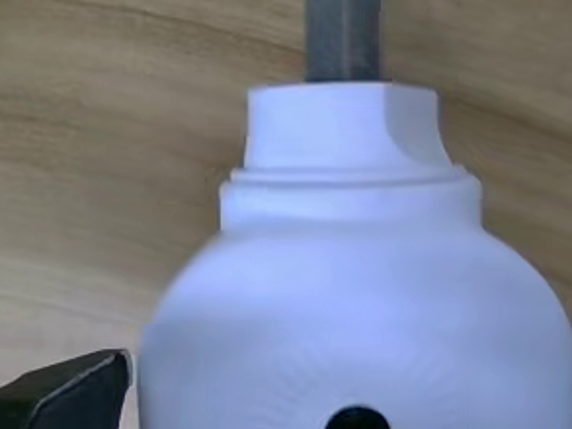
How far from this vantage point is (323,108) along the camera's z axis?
0.094 m

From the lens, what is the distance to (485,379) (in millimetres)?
86

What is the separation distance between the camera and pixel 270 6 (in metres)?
0.129

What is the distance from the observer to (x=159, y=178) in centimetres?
13.5

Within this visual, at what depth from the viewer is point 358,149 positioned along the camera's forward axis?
9.3 centimetres

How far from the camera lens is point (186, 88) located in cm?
13.2

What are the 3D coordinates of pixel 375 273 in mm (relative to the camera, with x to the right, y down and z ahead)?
(10, 7, 88)

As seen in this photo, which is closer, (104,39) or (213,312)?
(213,312)

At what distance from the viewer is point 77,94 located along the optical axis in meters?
0.134

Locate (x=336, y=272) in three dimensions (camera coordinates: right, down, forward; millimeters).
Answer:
(6, 7, 88)

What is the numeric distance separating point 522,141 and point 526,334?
50 mm

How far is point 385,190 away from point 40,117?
0.231 ft

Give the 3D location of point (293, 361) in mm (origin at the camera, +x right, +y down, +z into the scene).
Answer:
(1, 17, 87)

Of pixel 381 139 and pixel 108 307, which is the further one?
pixel 108 307

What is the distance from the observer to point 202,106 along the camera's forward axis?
132mm

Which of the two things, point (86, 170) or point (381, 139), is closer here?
point (381, 139)

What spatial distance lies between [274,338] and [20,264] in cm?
6.9

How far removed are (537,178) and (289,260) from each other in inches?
2.36

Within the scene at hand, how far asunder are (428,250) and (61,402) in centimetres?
4.4

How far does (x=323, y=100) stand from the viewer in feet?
0.308
